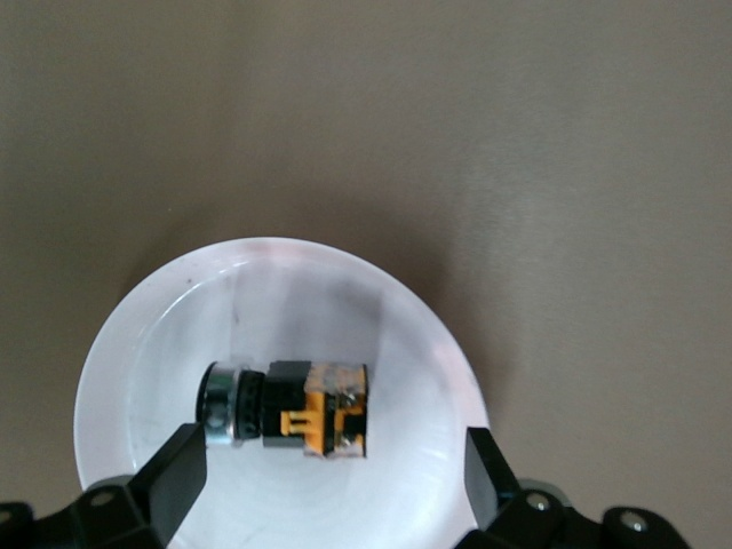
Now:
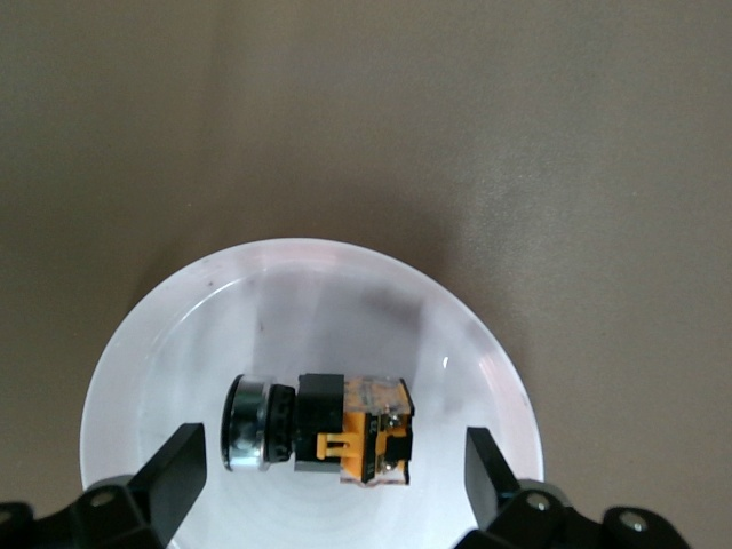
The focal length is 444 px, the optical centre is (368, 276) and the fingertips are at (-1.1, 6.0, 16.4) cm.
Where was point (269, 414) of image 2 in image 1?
[238, 396]
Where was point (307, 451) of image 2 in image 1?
[272, 427]
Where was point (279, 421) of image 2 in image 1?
[248, 402]
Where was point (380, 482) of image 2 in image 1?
[340, 455]
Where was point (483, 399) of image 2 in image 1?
[437, 381]
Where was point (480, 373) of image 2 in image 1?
[436, 359]
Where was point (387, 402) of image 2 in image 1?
[345, 383]
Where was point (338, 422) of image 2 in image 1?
[300, 402]
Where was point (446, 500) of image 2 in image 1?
[408, 474]
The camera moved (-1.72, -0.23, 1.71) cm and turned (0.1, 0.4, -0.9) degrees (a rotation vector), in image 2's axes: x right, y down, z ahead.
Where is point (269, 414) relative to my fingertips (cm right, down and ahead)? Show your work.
Match in image 1: (238, 396)
Lens distortion: small
Corrected for the turn = (238, 396) rotated by (-0.1, -0.4, 0.9) degrees = (233, 395)
Parallax in x = 233 - 269 = -36 px
Pixels from centre = 233 - 368 = -135 px
Depth = (focal length * move right - pixels from centre * move ahead) / parallax = (444 * (-1.72) - (-135) * 1.71) / (-36) = (-763.68 - (-230.85)) / (-36) = -532.83 / (-36) = 14.8 cm
Right of the camera = (x - centre x) * depth / focal length = (269 - 368) * 14.8 / 444 = -3.3 cm
Down from the camera = (y - centre y) * depth / focal length = (414 - 276) * 14.8 / 444 = 4.6 cm
From the fingertips = (right, down, depth) - fingertips = (-3.3, 4.6, 14.8) - (-1.1, 6.0, 16.4) = (-2.2, -1.4, -1.6) cm
Would the fingertips close on that exact spot? maybe
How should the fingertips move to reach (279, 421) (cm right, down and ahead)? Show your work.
Match in image 1: (248, 402)
Lens distortion: small
Corrected for the turn = (248, 402) rotated by (-0.1, -0.4, 0.9) degrees = (243, 401)
Parallax in x = 243 - 279 = -36 px
Pixels from centre = 243 - 368 = -125 px
Depth = (focal length * move right - pixels from centre * move ahead) / parallax = (444 * (-1.72) - (-125) * 1.71) / (-36) = (-763.68 - (-213.75)) / (-36) = -549.93 / (-36) = 15.3 cm
Right of the camera = (x - centre x) * depth / focal length = (279 - 368) * 15.3 / 444 = -3.1 cm
Down from the camera = (y - centre y) * depth / focal length = (421 - 276) * 15.3 / 444 = 5.0 cm
From the fingertips = (right, down, depth) - fingertips = (-3.1, 5.0, 15.3) - (-1.1, 6.0, 16.4) = (-2.0, -1.0, -1.1) cm
Would the fingertips close on that exact spot? maybe
